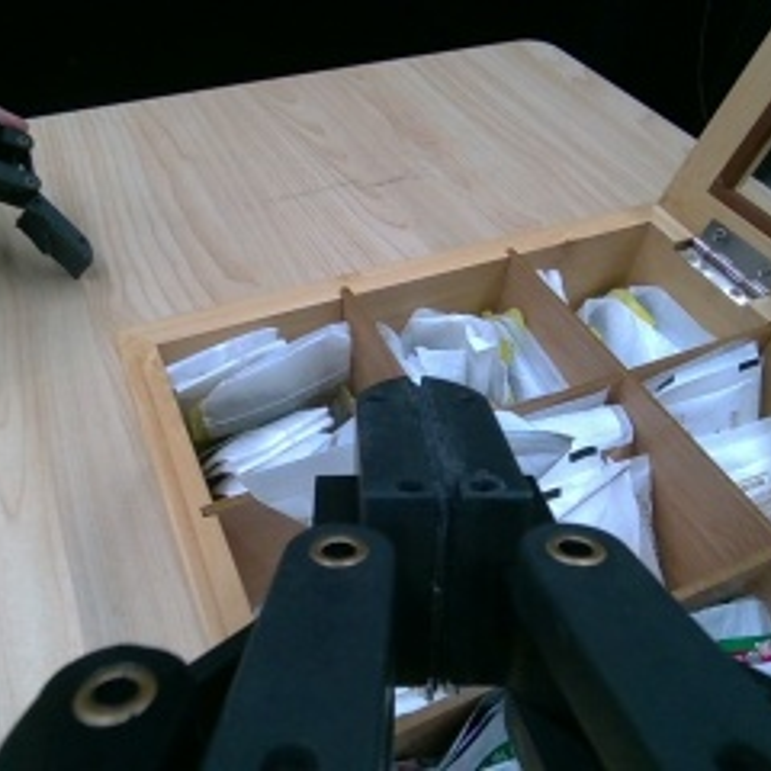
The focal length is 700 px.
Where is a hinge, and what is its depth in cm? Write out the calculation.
Position in the image: (727, 258)
Endpoints: (698, 235), (770, 294)
Apparent size = √((770 − 698)² + (294 − 235)²) = 93 px
Real size ≈ 3.7 cm
Depth = focal length × real size / apparent size = 700 × 3.7 / 93 = 27.8 cm
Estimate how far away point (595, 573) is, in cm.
6.7
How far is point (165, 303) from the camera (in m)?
0.352
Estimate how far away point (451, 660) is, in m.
0.080
